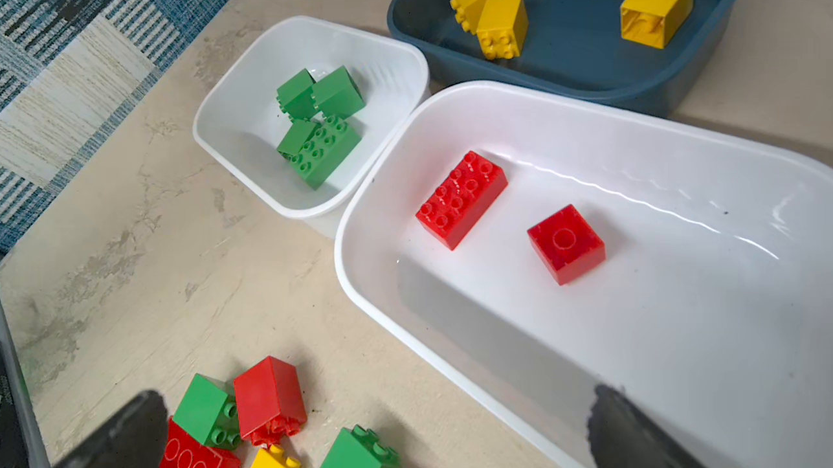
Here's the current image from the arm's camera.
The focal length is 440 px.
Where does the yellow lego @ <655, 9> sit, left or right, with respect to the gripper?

right

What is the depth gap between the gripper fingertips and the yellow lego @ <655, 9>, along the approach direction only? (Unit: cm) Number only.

25.7

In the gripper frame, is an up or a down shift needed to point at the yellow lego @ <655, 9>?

up

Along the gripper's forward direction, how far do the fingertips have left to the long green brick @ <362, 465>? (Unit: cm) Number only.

8.7

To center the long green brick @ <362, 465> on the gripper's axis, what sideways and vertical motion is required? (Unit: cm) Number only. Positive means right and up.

-0.7, -15.9

